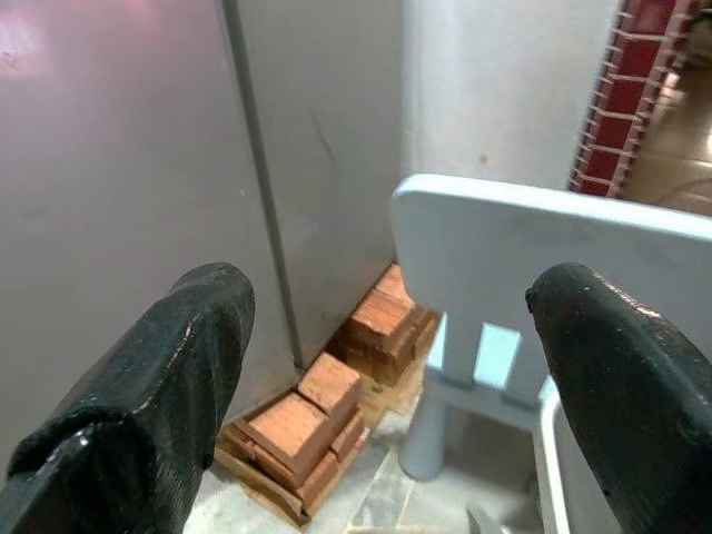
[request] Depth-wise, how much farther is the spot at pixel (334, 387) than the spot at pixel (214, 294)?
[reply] 0.671 m.
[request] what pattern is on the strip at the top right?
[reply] dark red rectangles separated by pale lines
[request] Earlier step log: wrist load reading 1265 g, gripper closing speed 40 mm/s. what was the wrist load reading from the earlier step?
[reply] The wrist load reading was 1265 g.
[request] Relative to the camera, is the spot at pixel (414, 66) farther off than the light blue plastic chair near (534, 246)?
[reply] Yes.
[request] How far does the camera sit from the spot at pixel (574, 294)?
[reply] 0.087 m.
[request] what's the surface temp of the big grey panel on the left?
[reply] Can't tell its temperature from a photo.
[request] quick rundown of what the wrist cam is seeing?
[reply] Two black gripper fingers frame the view, with a pale blue plastic chair on the right and tall grey panels on the left. Two small stacks of reddish-orange bricks sit on the floor along the base of the panels. Part of a white object is visible at the lower right, behind the gripper finger.
